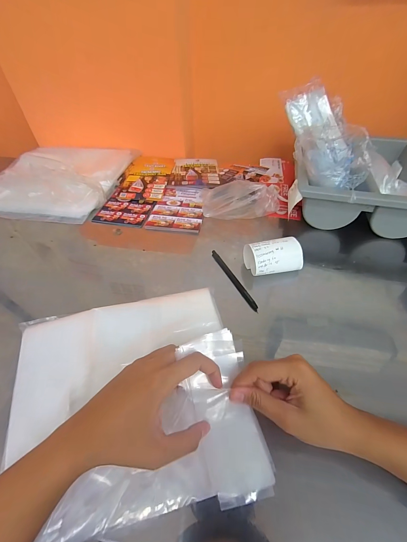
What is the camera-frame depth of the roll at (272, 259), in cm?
40.8
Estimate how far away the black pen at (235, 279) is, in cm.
40.4
